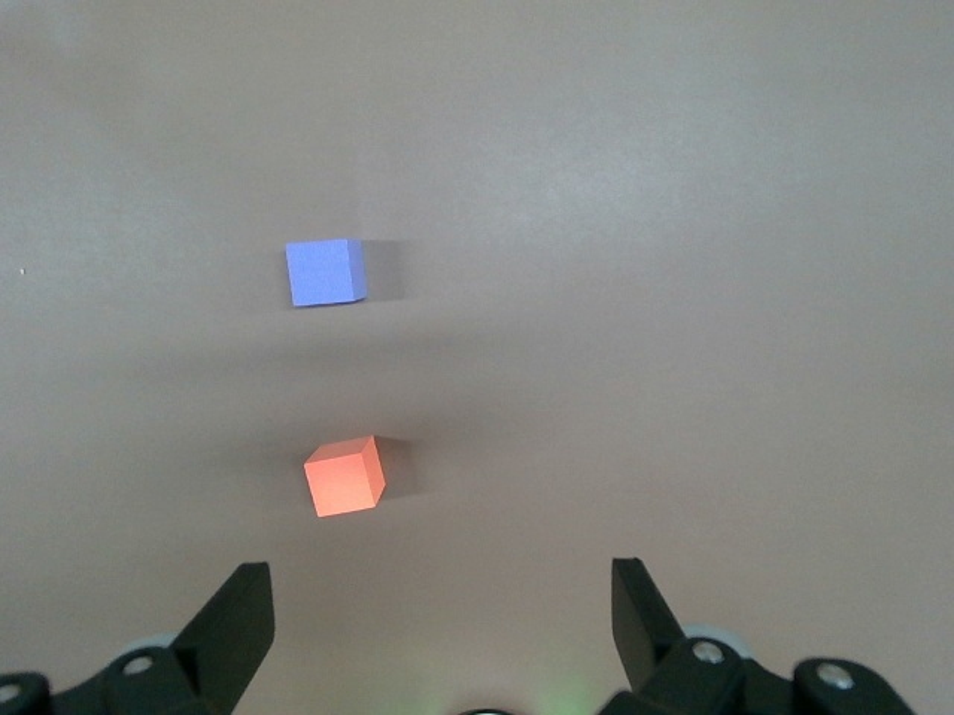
From the middle of the image, which direction, right or left, should a sideways sweep go so that it meets the blue block at <325, 268> on its way to the border?
Answer: left
Panning which way, left or right, would be sensible if you want the blue block at <325, 268> centred in the shot?
Answer: left
